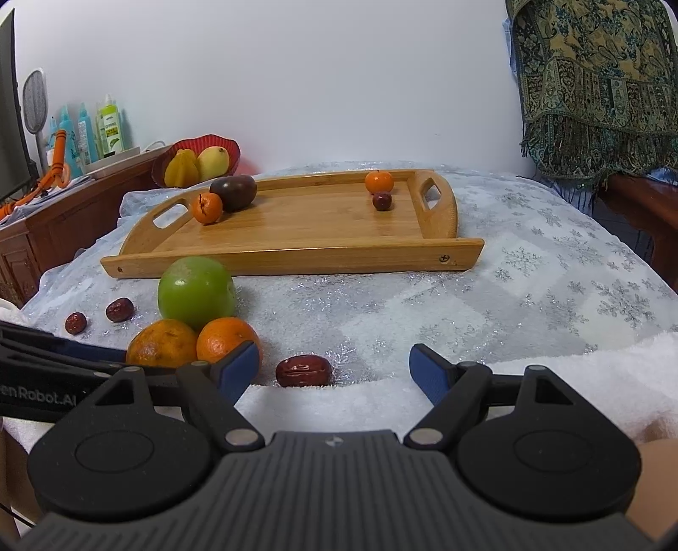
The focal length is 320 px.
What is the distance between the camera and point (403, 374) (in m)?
0.171

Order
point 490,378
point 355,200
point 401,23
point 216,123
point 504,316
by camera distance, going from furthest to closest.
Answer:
point 216,123 → point 401,23 → point 355,200 → point 504,316 → point 490,378

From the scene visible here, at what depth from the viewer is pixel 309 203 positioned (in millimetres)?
397

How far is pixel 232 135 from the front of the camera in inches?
29.90

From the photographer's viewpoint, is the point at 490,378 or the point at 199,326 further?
the point at 199,326

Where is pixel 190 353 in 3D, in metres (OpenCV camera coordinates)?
(-0.085, 0.048, 0.165)

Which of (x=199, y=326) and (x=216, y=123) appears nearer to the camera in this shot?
(x=199, y=326)

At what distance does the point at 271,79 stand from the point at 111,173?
44.6 centimetres

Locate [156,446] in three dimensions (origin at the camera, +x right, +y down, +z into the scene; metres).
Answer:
(-0.036, 0.035, 0.048)

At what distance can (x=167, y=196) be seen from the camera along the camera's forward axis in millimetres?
533

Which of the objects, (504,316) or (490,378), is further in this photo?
(504,316)

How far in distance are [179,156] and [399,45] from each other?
555mm

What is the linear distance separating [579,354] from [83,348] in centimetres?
31.3

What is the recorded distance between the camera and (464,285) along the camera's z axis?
227 millimetres

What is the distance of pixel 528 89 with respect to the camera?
54.8 cm

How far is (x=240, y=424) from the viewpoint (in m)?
0.061

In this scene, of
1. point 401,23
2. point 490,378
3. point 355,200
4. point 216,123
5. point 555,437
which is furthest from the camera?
point 216,123

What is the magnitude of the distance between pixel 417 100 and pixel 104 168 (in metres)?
0.732

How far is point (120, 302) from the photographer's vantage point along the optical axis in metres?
0.233

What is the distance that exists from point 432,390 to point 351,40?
0.771m

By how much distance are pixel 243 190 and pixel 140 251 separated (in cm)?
15.5

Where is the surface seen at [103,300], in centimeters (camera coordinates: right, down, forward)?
(-24.6, 3.1, 26.7)

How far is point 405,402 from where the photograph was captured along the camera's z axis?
0.462 ft
